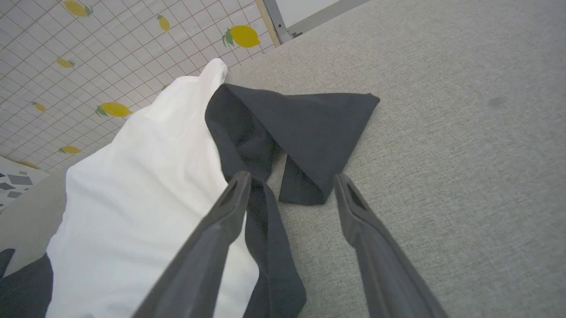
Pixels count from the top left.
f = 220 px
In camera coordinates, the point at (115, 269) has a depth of 0.202 metres.
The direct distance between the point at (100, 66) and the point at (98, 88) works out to 0.092 metres.
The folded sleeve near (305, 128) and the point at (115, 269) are 0.223 metres apart.
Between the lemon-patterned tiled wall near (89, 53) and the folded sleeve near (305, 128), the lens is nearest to the folded sleeve.
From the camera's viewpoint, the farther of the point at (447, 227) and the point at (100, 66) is the point at (100, 66).
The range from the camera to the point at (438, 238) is 0.139 metres.
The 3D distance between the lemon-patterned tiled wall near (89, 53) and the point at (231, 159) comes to 0.831 metres.
